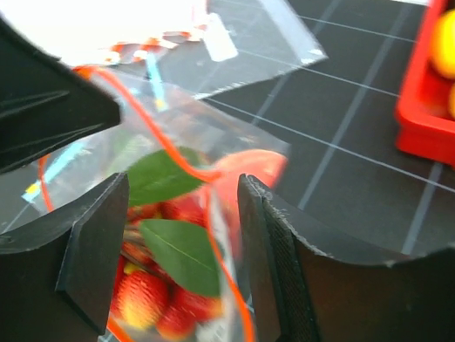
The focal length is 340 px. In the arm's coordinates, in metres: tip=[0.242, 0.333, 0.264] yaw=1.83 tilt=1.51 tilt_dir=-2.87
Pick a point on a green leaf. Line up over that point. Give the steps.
Green leaf: pixel (195, 268)
Where the gripper would land: (241, 303)
Offset right in the image ≈ -0.013 m
Offset up in the image ≈ -0.009 m, after correcting for the viewing angle (in raw pixels, the point is above the landing spot)
Image right, in the arm's axes = (cos(yaw), sin(yaw)) = (cos(1.83), sin(1.83)) = (-0.256, 0.967)
Image up, in the arm's axes = (-sin(yaw), cos(yaw)) = (-0.967, -0.256)
Move = offset right * image right + offset up * image up = -0.013 * (-0.256, 0.967) + (-0.009) * (-0.967, -0.256) = (0.012, -0.010) m
Goal = tip + move = (0.242, 0.333) + (0.012, -0.010) = (0.254, 0.323) m
Length of the move = sqrt(0.012^2 + (-0.010)^2) = 0.016 m
Already lined up (within 0.02 m)? 0.016 < 0.02, so yes
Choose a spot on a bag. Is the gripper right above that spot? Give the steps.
Bag: pixel (173, 244)
Where the gripper would land: (241, 303)
Offset right in the image ≈ -0.024 m
Offset up in the image ≈ 0.002 m
Image right, in the arm's axes = (cos(yaw), sin(yaw)) = (cos(1.83), sin(1.83)) = (-0.256, 0.967)
Image up, in the arm's axes = (-sin(yaw), cos(yaw)) = (-0.967, -0.256)
Move = offset right * image right + offset up * image up = -0.024 * (-0.256, 0.967) + 0.002 * (-0.967, -0.256) = (0.004, -0.024) m
Goal = tip + move = (0.242, 0.333) + (0.004, -0.024) = (0.246, 0.309) m
Length of the move = sqrt(0.004^2 + (-0.024)^2) = 0.024 m
Lined up (within 0.02 m)? 0.024 >= 0.02, so no
